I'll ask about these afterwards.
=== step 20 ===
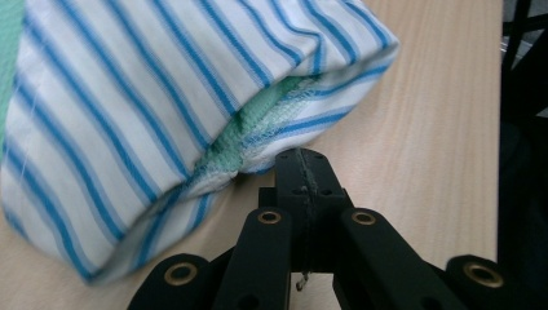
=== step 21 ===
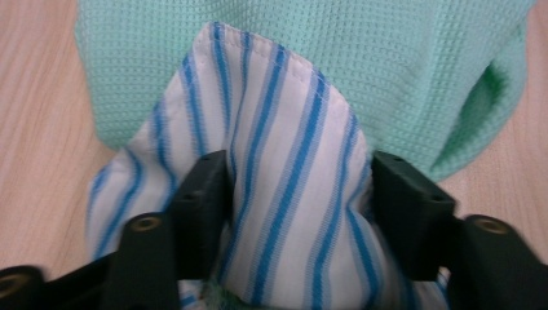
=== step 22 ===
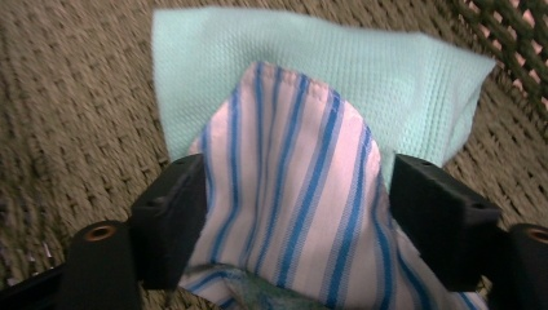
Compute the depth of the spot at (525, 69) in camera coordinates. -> 14.5 cm
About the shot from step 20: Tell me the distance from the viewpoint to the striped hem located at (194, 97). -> 10.9 cm
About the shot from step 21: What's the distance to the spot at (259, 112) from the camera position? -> 8.5 cm
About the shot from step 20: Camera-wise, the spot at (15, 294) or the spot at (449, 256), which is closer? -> the spot at (15, 294)
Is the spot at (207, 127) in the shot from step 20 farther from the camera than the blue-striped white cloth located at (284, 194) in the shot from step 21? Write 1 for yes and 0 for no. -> 1
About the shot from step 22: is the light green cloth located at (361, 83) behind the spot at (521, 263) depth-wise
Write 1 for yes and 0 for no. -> 1
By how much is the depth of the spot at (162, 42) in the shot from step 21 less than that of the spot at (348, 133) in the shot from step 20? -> 3.5 cm
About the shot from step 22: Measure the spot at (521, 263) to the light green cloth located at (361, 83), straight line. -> 9.1 cm
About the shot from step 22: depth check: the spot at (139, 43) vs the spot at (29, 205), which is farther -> the spot at (139, 43)
